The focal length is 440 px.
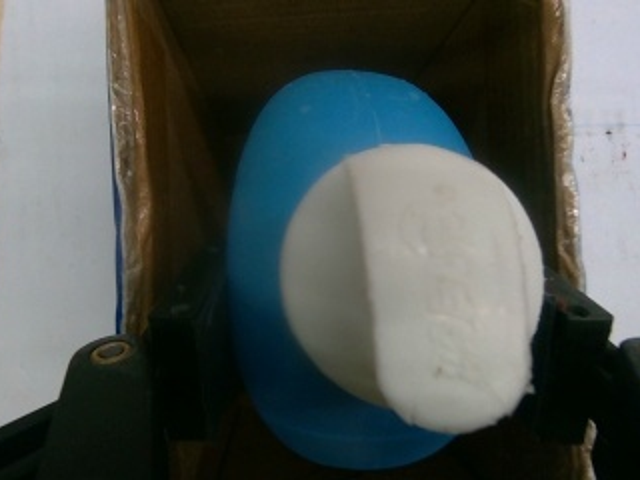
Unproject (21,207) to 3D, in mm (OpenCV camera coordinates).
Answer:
(-177, -19, 253)

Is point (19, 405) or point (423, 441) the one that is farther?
point (19, 405)

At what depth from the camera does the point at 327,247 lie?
0.065 m

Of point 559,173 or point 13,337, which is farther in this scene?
point 13,337

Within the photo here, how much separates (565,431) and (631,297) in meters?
0.241

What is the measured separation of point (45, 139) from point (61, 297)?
0.095 m

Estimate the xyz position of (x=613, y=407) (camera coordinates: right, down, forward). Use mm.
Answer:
(46, 26, 67)

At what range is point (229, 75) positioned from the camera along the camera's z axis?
6.23 inches

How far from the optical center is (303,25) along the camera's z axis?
13.1 cm

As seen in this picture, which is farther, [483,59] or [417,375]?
[483,59]

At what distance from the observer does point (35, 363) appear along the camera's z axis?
9.80 inches

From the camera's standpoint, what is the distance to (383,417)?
0.080 m

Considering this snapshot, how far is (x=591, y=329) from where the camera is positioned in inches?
2.82

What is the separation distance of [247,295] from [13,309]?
0.240 metres

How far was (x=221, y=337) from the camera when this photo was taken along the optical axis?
0.262 feet

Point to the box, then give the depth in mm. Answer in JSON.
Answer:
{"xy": [133, 201], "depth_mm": 90}

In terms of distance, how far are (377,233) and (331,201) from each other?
0.010m

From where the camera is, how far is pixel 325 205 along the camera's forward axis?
0.221ft
